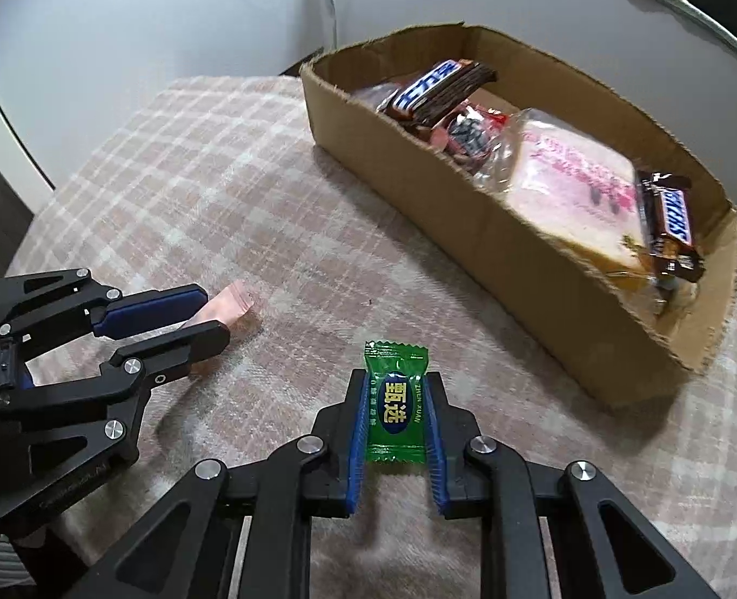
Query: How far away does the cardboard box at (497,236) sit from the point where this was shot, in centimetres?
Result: The cardboard box at (497,236) sits about 11.8 centimetres away.
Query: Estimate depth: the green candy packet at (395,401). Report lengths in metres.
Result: About 0.117 metres from the camera.
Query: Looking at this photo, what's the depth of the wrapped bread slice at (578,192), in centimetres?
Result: It's 13.4 centimetres away.
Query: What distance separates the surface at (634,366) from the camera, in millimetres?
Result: Roughly 92 millimetres from the viewpoint.
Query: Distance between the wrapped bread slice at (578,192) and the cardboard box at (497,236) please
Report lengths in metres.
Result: roughly 0.062 metres
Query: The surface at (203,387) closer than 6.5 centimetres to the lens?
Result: no
